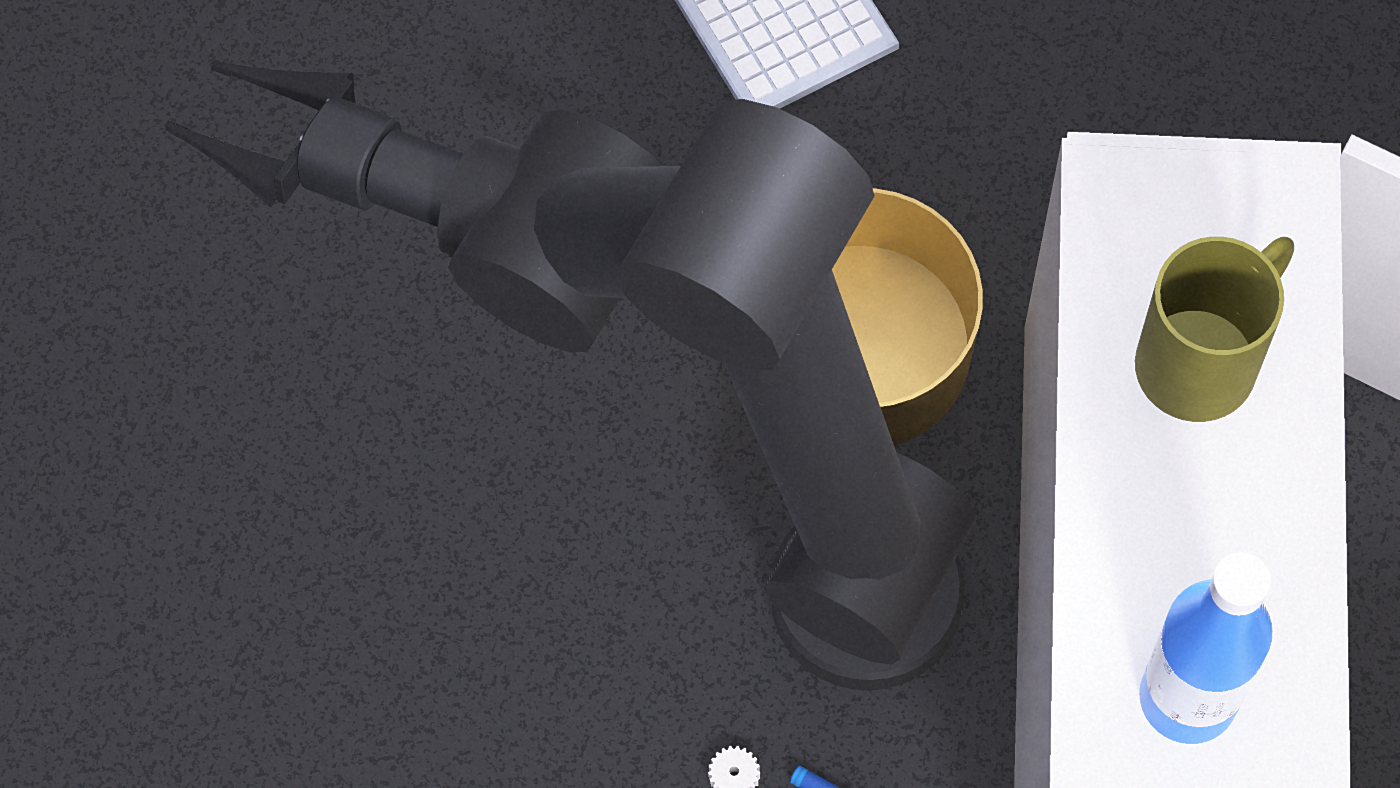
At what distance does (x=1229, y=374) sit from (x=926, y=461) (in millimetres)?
441

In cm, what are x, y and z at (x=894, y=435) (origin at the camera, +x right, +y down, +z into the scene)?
(14.1, 3.0, 230.3)

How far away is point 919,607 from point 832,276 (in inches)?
15.21

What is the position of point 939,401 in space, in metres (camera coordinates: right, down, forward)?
(0.172, 0.005, 2.285)

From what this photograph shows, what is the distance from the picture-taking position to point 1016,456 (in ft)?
7.616

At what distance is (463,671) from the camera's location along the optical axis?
2.271 metres

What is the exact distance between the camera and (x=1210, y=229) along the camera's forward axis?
203.2 centimetres

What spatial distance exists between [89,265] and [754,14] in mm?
539

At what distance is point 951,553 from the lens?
2173mm

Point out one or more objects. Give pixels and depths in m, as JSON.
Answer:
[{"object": "bottle", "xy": [1208, 652], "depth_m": 1.766}]

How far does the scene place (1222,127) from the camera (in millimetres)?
2413

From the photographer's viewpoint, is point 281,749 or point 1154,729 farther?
point 281,749

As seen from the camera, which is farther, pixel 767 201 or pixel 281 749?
pixel 281 749

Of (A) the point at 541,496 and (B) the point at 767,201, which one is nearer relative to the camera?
(B) the point at 767,201

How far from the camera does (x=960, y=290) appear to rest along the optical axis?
2.337 metres

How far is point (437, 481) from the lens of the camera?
2.323 metres

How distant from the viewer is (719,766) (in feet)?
7.309

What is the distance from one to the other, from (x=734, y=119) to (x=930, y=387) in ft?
1.665
